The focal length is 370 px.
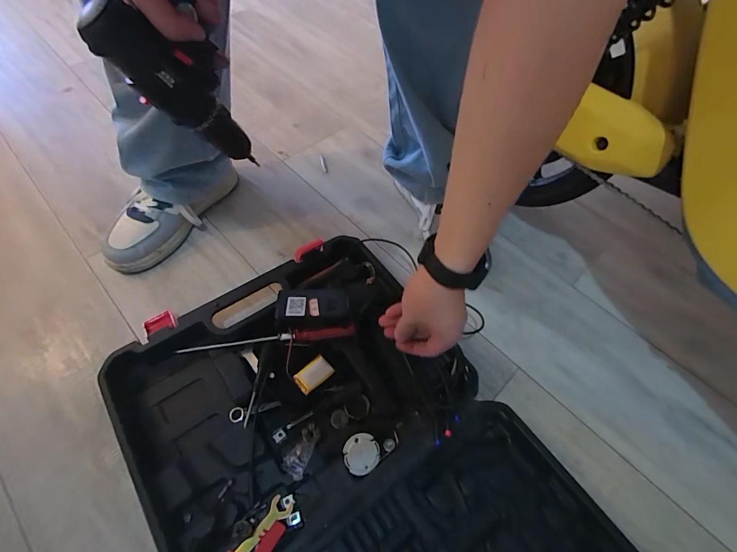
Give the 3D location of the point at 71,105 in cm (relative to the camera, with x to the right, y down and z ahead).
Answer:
(-68.3, -39.1, 83.9)

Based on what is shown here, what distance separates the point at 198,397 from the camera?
503 millimetres

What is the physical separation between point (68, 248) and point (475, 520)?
0.76m

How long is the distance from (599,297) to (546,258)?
4.34 inches

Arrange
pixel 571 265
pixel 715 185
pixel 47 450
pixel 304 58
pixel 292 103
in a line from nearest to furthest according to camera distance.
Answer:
pixel 715 185 → pixel 47 450 → pixel 571 265 → pixel 292 103 → pixel 304 58

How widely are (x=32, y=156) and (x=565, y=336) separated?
1091mm

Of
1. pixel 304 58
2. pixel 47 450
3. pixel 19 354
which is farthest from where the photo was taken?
pixel 304 58

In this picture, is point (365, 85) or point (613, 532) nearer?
point (613, 532)

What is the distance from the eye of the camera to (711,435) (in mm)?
526

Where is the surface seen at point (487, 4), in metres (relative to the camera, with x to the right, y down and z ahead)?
(0.074, -0.170, 0.228)

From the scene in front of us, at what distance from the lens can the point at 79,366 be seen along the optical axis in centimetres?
52.5

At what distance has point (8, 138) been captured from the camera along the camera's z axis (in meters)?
0.78

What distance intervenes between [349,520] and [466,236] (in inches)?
13.45

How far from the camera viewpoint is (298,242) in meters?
0.67

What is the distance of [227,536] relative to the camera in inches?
16.33

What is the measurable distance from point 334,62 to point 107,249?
0.80 m

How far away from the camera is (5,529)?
16.22 inches

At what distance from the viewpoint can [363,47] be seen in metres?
1.12

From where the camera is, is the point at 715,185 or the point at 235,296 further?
the point at 235,296

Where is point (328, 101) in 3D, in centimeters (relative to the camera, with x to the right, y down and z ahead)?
(-10.1, -43.7, 91.3)

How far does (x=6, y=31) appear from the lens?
1002 mm

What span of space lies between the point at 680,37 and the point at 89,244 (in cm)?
91.6
